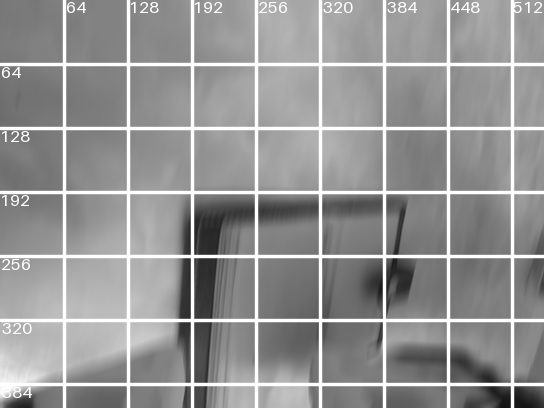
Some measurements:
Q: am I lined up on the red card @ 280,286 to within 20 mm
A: No
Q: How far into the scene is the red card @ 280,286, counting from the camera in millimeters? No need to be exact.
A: 176
